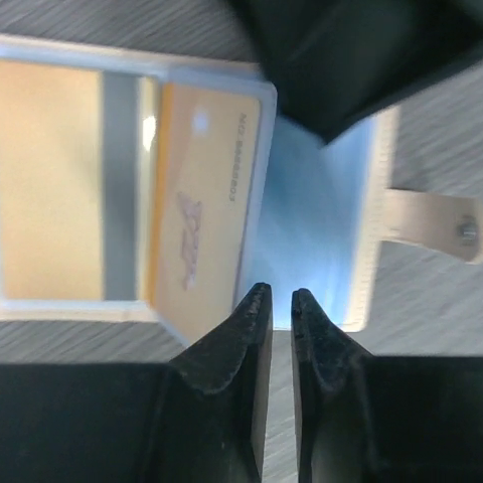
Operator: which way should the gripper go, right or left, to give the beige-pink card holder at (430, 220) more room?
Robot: Left
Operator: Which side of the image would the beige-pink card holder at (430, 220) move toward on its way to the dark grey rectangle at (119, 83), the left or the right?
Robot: Left
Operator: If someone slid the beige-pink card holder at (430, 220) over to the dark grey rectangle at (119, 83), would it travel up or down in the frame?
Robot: Up
